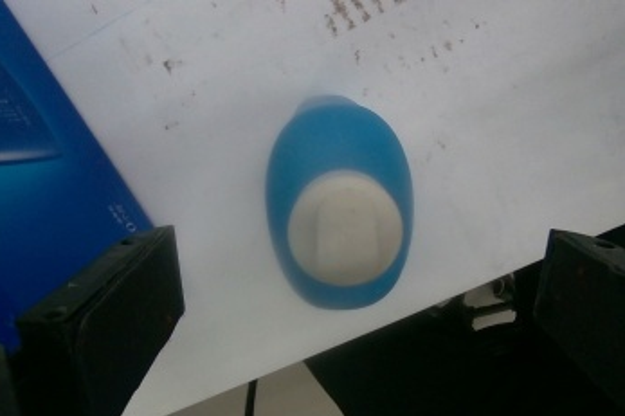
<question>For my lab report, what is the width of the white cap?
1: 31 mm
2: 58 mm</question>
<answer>1</answer>
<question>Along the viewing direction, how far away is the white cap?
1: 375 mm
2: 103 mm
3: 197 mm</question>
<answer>2</answer>
